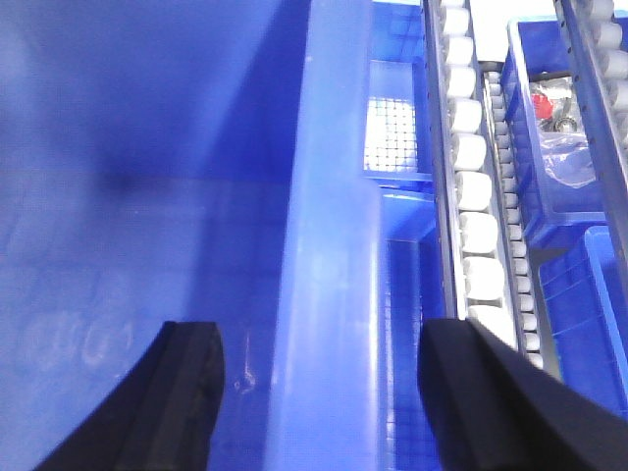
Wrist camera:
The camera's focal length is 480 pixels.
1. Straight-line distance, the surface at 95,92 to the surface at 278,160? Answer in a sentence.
The actual distance between the surface at 95,92 and the surface at 278,160 is close to 10.9 centimetres.
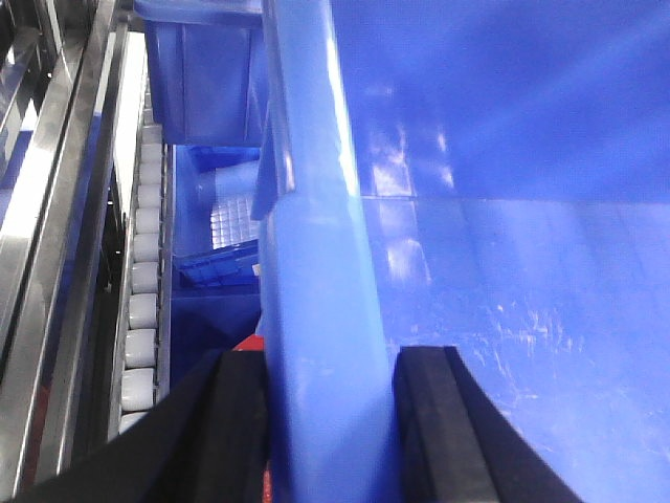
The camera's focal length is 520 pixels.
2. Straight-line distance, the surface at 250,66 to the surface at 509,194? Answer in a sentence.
The actual distance between the surface at 250,66 and the surface at 509,194 is close to 27.8 centimetres.
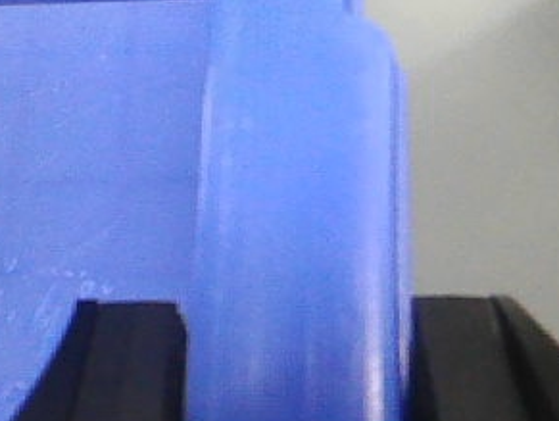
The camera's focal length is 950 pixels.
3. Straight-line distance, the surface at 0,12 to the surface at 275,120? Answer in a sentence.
The actual distance between the surface at 0,12 and the surface at 275,120 is close to 23.2 centimetres.
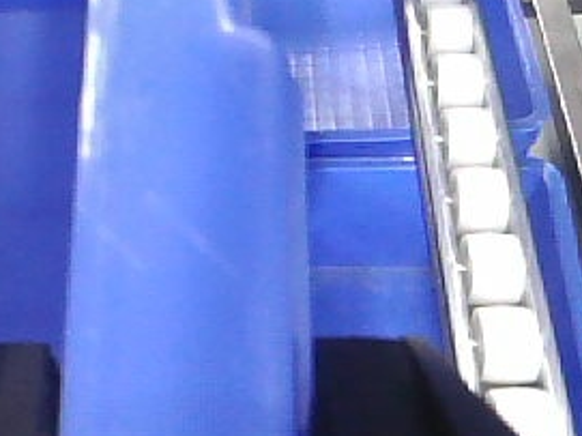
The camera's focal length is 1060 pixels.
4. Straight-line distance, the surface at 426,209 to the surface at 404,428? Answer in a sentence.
The actual distance between the surface at 426,209 and the surface at 404,428 is close to 41.3 centimetres.
